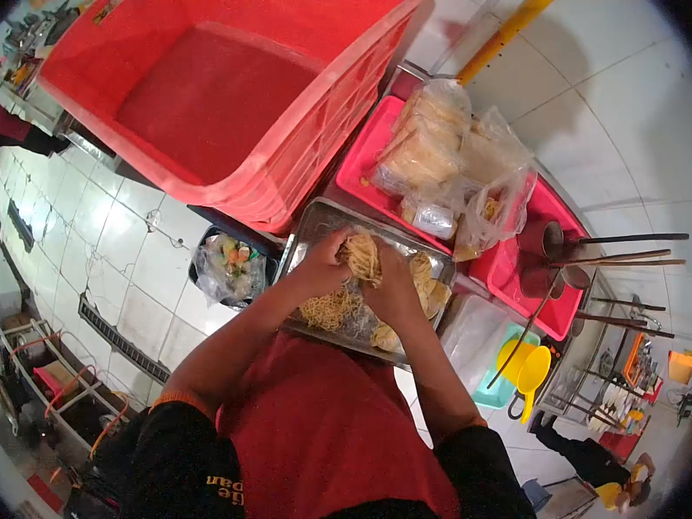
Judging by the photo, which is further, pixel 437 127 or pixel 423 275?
pixel 423 275

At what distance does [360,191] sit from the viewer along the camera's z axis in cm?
58.4

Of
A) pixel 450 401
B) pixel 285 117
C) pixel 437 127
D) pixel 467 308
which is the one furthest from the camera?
pixel 467 308

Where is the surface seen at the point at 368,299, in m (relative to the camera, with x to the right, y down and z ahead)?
(0.035, 0.062, 0.414)

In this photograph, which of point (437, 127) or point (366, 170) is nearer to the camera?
point (437, 127)

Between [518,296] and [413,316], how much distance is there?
48.6cm

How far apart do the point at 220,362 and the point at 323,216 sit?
0.37 metres

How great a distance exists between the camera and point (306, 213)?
545 millimetres

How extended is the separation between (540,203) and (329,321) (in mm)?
627

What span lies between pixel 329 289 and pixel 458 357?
0.39 m

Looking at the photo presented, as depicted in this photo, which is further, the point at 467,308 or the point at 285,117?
the point at 467,308

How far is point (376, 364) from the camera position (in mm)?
554

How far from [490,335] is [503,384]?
0.28 m

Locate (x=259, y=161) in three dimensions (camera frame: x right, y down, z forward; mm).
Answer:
(-65, -75, 184)

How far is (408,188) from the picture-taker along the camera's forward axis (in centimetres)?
54.4

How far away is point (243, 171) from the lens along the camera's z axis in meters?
0.18

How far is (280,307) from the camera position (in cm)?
39.7

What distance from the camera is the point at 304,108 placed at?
0.618 ft

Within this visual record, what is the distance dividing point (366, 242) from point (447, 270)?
0.986 feet

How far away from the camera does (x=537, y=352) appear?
0.54 meters

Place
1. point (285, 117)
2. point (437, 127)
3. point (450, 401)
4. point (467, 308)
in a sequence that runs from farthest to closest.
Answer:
point (467, 308) → point (437, 127) → point (450, 401) → point (285, 117)

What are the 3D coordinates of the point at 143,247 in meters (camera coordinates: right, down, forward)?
(-1.225, -0.078, 1.281)

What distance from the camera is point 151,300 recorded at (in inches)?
50.71
